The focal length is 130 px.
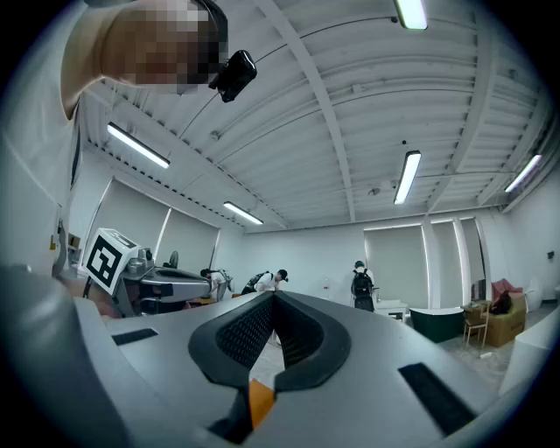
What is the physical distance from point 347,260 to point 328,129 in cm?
268.3

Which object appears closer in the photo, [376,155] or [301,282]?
[376,155]

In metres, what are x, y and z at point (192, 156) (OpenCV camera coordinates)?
(-1.256, -0.981, 1.612)

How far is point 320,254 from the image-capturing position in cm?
317.2

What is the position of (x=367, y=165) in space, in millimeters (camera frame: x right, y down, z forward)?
(1267, -811, 1572)

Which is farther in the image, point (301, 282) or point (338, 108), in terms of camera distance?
point (301, 282)

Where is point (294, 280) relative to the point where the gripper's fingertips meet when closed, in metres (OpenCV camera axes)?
(0.421, 1.451, 3.152)

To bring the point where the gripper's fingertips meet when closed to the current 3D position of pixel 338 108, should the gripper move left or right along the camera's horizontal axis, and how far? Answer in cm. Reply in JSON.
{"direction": "right", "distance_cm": 59.2}

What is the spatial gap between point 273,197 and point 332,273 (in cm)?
221.5

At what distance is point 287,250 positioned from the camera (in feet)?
12.045

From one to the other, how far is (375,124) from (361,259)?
103.22 inches

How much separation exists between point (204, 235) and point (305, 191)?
10.259ft

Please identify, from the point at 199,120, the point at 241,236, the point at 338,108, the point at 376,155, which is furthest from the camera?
the point at 241,236

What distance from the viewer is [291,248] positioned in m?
3.632

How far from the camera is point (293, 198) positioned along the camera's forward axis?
2.640m

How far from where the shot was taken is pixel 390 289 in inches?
83.79

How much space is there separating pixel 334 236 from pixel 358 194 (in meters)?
1.288

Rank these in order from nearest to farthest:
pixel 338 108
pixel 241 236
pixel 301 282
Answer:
pixel 338 108 → pixel 301 282 → pixel 241 236

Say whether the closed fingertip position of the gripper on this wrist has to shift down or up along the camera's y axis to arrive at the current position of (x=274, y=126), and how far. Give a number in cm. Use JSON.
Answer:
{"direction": "up", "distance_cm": 112.7}

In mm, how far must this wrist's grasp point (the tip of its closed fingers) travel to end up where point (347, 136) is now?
1745

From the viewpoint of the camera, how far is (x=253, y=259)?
4.148m

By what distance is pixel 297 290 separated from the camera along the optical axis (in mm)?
3130

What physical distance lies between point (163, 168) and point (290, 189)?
254.1 centimetres

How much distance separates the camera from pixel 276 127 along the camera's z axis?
128.6cm

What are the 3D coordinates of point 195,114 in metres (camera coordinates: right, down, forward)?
(-0.954, -1.252, 1.103)

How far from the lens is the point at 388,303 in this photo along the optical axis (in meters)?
1.900

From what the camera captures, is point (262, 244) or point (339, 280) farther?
point (262, 244)
